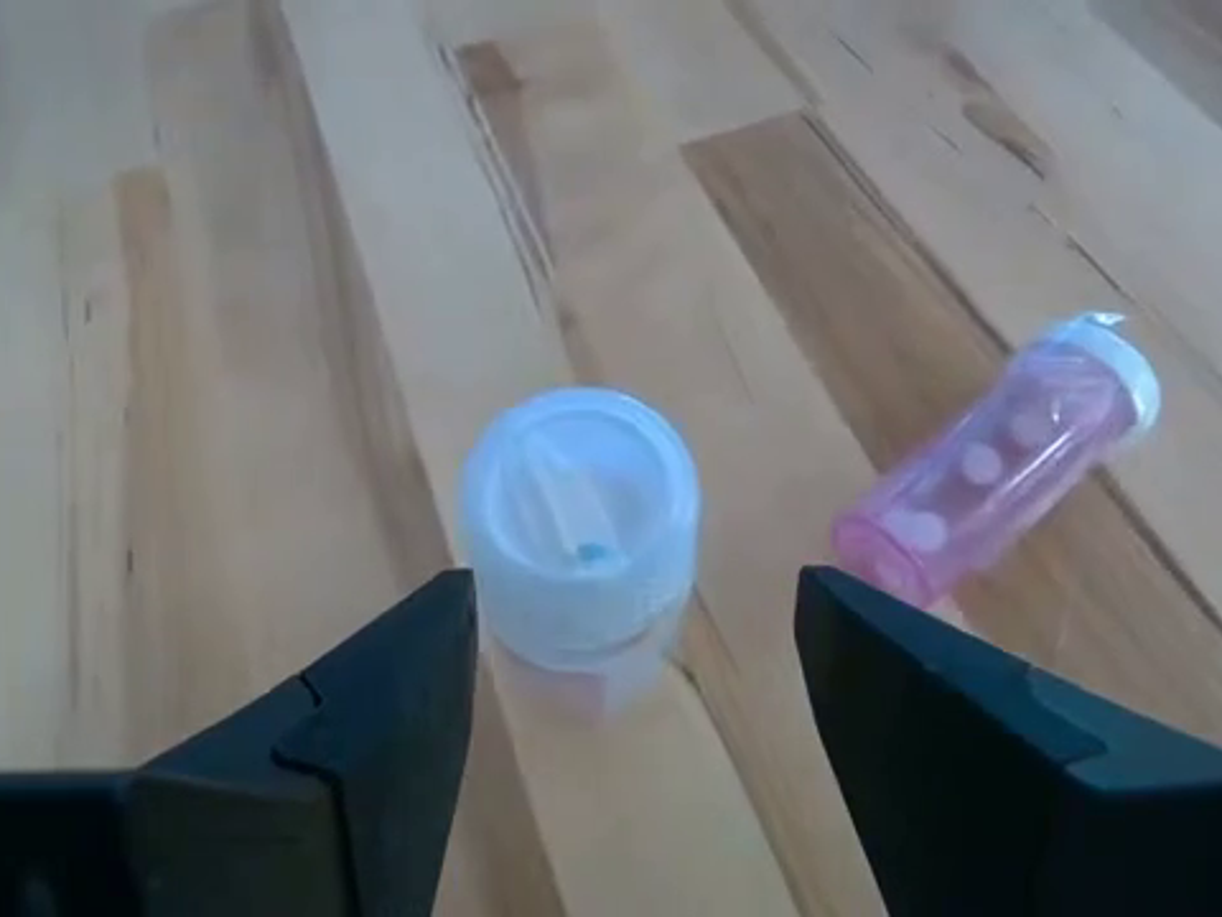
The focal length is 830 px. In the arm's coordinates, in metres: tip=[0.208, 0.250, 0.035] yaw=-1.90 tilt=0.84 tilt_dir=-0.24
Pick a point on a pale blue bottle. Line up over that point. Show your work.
Pale blue bottle: pixel (579, 523)
Going straight down, the gripper lands at: (649, 599)
Offset right in the image ~ -0.009 m
Offset up in the image ~ 0.008 m
Image right, in the arm's axes = (cos(yaw), sin(yaw)) = (cos(-1.90), sin(-1.90)) = (-0.323, -0.946)
Image up, in the arm's axes = (-sin(yaw), cos(yaw)) = (0.946, -0.323)
Move = offset right * image right + offset up * image up = -0.009 * (-0.323, -0.946) + 0.008 * (0.946, -0.323) = (0.010, 0.006) m
Goal = tip + move = (0.208, 0.250) + (0.010, 0.006) = (0.218, 0.256) m
Distance to move = sqrt(0.010**2 + 0.006**2) = 0.012 m
Lined up to begin with (within 0.02 m)? 0.012 < 0.02, so yes
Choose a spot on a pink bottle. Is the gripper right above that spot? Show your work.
Pink bottle: pixel (994, 469)
Going straight down, the gripper lands at: (649, 599)
Offset right in the image ~ 0.064 m
Offset up in the image ~ 0.035 m
Image right, in the arm's axes = (cos(yaw), sin(yaw)) = (cos(-1.90), sin(-1.90)) = (-0.323, -0.946)
Image up, in the arm's axes = (-sin(yaw), cos(yaw)) = (0.946, -0.323)
Move = offset right * image right + offset up * image up = 0.064 * (-0.323, -0.946) + 0.035 * (0.946, -0.323) = (0.012, -0.072) m
Goal = tip + move = (0.208, 0.250) + (0.012, -0.072) = (0.220, 0.178) m
Distance to move = sqrt(0.012**2 + (-0.072)**2) = 0.073 m
Lined up (within 0.02 m)? 0.073 >= 0.02, so no
